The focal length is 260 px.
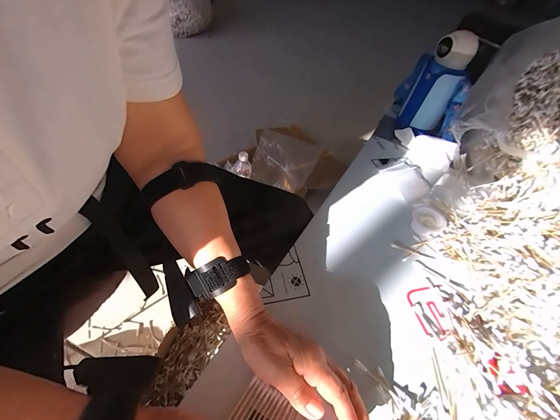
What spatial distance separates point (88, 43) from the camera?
16.3 cm

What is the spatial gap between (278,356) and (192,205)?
0.554 feet

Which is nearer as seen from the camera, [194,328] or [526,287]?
[526,287]

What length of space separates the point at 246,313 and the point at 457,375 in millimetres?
265

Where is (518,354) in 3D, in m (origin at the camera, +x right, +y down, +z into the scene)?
(0.299, 0.180, 0.330)

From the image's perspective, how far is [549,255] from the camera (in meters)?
0.390

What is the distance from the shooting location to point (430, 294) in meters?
0.379

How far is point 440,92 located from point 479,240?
0.365 meters

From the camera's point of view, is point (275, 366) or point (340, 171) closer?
point (275, 366)

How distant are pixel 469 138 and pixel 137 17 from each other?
653 millimetres

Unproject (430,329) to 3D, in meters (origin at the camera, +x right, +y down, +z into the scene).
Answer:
(0.197, 0.157, 0.346)

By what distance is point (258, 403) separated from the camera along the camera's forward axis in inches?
11.05

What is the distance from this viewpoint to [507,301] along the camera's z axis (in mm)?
371

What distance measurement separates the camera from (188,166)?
0.272 meters

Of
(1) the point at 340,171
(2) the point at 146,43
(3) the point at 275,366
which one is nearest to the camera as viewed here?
(2) the point at 146,43

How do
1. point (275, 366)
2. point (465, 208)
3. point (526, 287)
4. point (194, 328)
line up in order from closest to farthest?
1. point (275, 366)
2. point (526, 287)
3. point (465, 208)
4. point (194, 328)

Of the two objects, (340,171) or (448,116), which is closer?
(448,116)

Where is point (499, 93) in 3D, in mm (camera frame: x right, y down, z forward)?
(444, -235, 535)

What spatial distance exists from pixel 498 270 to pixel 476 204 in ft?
0.448

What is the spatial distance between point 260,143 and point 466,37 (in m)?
0.739

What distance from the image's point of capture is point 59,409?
0.625ft

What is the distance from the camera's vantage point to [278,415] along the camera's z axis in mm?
276

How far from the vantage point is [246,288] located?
0.283 meters
